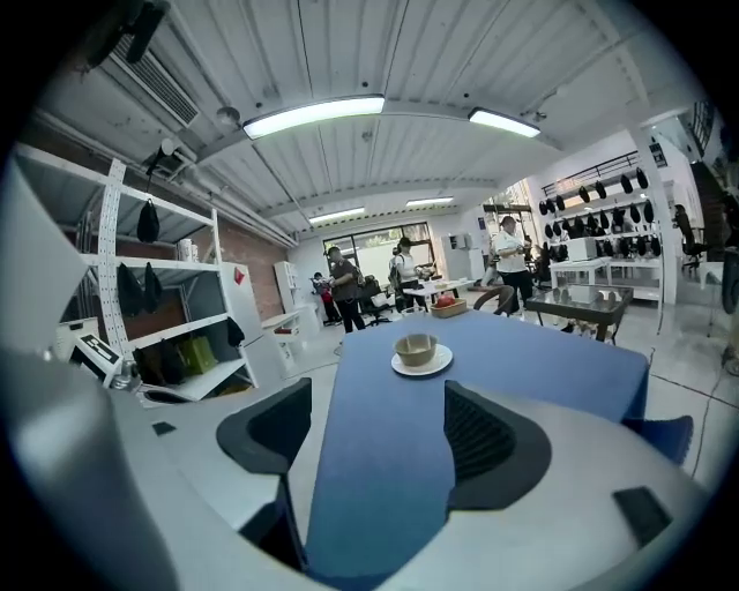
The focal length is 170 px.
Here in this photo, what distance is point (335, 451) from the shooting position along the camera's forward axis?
21.0 cm

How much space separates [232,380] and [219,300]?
2.577ft

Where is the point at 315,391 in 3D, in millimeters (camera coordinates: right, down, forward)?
(-622, 1055, 1727)

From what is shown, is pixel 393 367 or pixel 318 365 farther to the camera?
pixel 318 365

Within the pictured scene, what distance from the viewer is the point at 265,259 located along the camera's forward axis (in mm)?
3456

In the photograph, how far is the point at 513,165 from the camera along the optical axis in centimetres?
272.3

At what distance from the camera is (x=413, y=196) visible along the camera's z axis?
4039mm

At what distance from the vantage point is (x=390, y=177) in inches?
119.18

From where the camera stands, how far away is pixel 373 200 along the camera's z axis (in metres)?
3.864

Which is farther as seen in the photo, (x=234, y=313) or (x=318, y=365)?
(x=318, y=365)

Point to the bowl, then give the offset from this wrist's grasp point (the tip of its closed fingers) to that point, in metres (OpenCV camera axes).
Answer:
(416, 346), offset (0.124, 0.083, 0.343)

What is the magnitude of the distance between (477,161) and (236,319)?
15.100ft

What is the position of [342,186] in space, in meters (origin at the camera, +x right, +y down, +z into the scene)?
(-0.584, -2.133, 3.037)

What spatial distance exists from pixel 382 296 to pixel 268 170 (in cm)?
294.8

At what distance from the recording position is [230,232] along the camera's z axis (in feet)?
7.721

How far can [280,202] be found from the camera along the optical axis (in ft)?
9.827

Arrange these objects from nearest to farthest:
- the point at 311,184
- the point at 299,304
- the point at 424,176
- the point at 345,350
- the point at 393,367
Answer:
the point at 393,367
the point at 345,350
the point at 311,184
the point at 424,176
the point at 299,304

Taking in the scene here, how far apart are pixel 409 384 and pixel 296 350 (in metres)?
3.090
